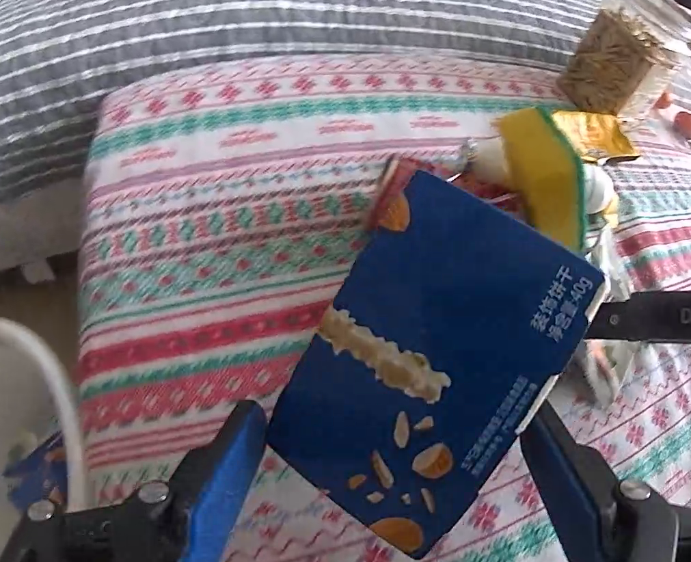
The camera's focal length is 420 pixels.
| range to the grey striped sofa at pixel (205, 6) | 0.291 m |
| range to the blue biscuit box at pixel (437, 348) | 0.093 m |
| range to point (297, 78) | 0.298 m |
| range to the nut jar at pixel (615, 61) | 0.302 m |
| range to point (640, 302) | 0.144 m |
| range to point (281, 380) | 0.197 m |
| real distance the blue biscuit box at pixel (437, 348) to the nut jar at pixel (615, 61) | 0.387 m |
| which farther point (468, 236) vs point (241, 560) | point (241, 560) |
